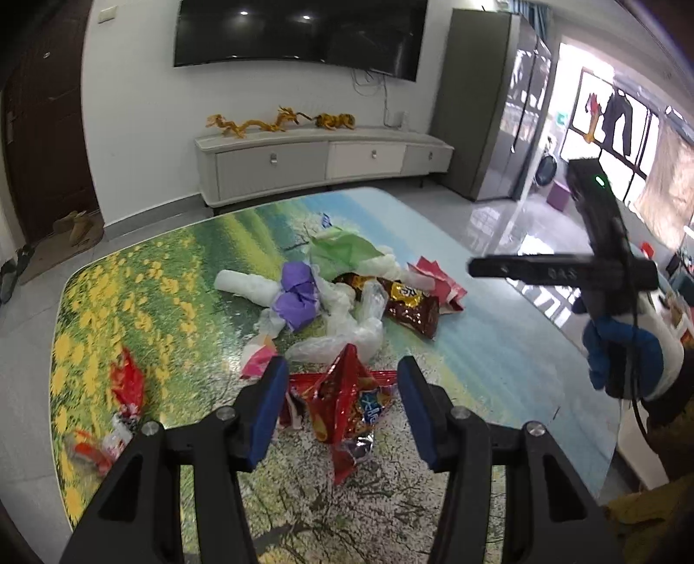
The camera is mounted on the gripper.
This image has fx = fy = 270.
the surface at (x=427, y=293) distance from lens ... 266 mm
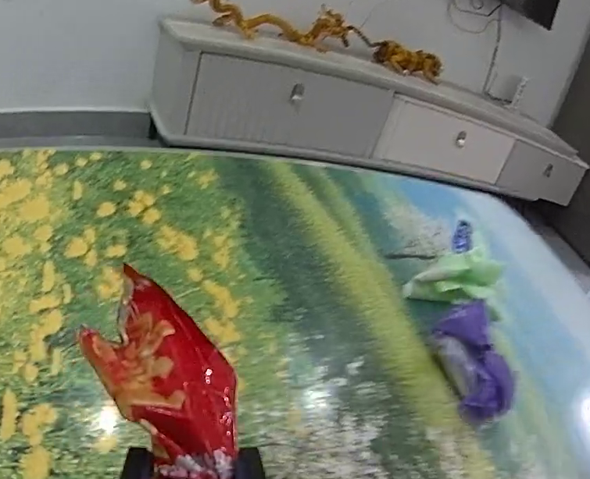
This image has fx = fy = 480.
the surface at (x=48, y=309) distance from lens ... 205 mm
